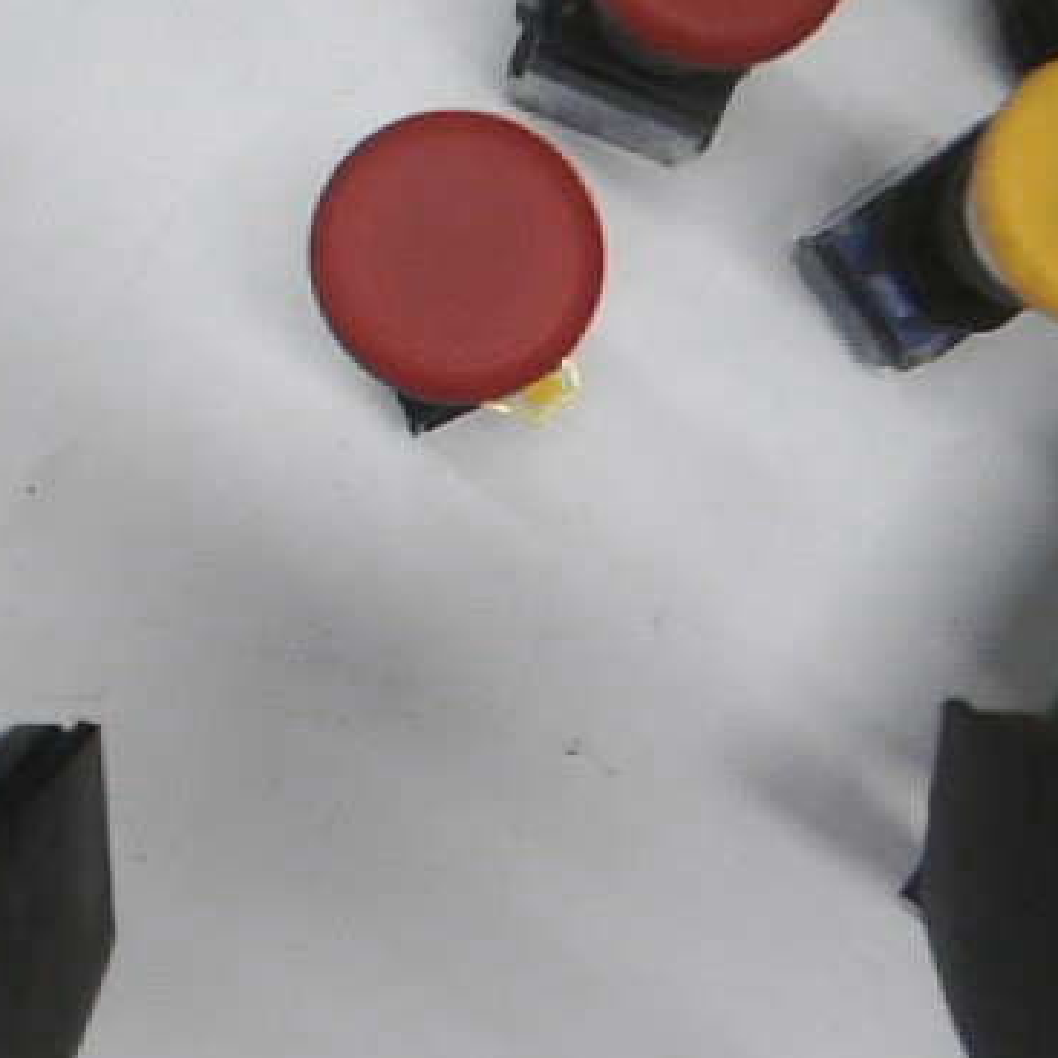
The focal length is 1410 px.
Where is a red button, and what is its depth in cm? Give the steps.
Position in the image: (454, 232)
Edge pixels: (312, 258), (601, 258)
Span in the image = 601 - 312 = 289 px
Physical span ≈ 3.7 cm
Depth = focal length * physical span / span in the image = 1410 * 3.7 / 289 = 18.1 cm
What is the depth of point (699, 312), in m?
0.26
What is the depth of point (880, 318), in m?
0.24
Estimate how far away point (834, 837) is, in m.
0.27
